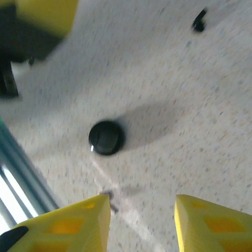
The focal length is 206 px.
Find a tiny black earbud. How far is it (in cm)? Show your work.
Pixel: (199, 21)
Edge pixels: (195, 31), (206, 10)
Span in the image = sqrt((206 - 195)^2 + (31 - 10)^2) = 24 px
Physical span: about 3.0 cm
Depth = focal length * physical span / span in the image = 206 * 3.0 / 24 = 25.8 cm
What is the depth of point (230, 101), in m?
0.24
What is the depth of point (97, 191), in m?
0.28
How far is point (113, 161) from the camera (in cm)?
27.6
